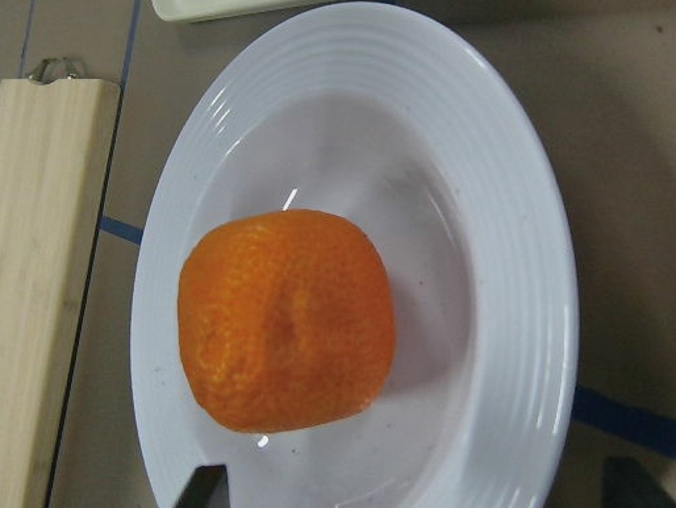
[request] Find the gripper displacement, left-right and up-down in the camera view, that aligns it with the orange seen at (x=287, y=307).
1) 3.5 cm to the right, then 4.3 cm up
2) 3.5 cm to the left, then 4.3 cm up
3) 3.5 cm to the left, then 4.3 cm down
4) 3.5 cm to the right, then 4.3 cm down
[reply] 2
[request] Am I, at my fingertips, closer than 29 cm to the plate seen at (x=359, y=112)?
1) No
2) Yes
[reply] 2
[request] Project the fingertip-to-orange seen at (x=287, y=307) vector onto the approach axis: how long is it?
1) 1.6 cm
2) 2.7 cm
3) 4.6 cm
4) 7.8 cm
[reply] 1
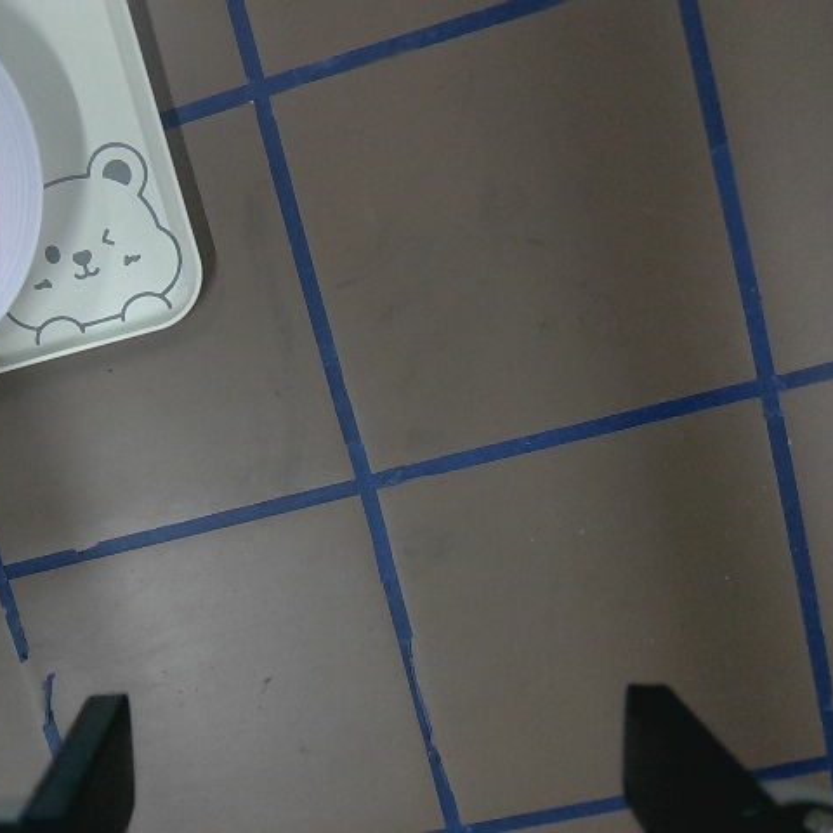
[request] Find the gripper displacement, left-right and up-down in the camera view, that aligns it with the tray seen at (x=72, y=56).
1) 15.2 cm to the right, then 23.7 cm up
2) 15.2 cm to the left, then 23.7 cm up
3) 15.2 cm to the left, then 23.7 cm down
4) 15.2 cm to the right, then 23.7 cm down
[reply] 2
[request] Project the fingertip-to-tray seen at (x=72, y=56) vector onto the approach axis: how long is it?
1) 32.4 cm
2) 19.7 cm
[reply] 1
